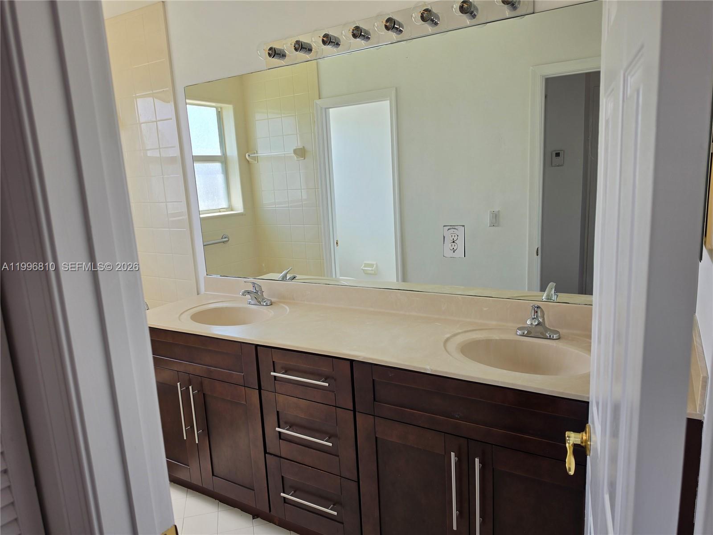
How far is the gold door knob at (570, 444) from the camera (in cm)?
93.3
